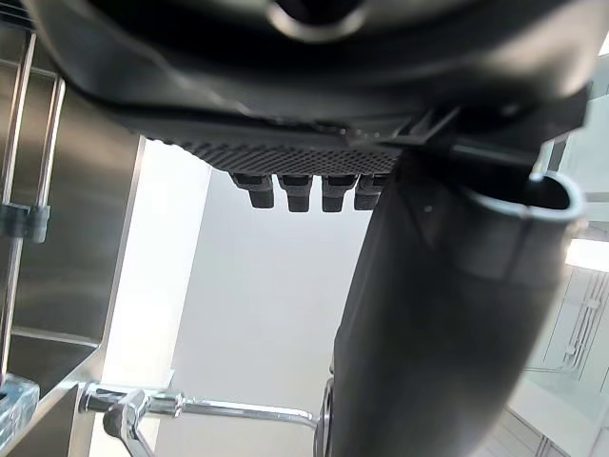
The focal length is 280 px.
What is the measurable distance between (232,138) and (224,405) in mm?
496

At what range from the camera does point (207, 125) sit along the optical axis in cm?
5.0

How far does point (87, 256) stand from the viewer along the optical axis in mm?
393

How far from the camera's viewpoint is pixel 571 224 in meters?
0.039

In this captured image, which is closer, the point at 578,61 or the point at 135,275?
the point at 578,61

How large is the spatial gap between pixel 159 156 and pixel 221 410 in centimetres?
45.3

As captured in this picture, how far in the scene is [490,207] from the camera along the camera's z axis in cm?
4.1

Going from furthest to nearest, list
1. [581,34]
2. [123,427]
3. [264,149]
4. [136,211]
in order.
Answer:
[136,211] > [123,427] > [264,149] > [581,34]

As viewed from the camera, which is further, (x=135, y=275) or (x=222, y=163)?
(x=135, y=275)

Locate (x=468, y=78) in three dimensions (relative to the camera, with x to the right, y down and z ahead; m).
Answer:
(0.021, -0.023, 0.039)

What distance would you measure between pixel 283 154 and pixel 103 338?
497mm

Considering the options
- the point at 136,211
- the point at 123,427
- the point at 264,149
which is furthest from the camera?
the point at 136,211

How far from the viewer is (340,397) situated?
65mm

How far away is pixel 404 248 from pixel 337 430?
47mm

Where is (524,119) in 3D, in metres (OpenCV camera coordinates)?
(0.033, -0.020, 0.045)

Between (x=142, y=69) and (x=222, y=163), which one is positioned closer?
(x=142, y=69)

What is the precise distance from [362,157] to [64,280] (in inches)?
19.03

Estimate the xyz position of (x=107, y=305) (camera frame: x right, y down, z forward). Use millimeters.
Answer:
(-307, 87, 414)

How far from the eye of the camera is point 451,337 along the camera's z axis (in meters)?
0.047

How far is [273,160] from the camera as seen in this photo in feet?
0.259

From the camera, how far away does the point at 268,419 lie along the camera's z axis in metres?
0.469

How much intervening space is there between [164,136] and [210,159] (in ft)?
0.082

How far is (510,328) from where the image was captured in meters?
0.045
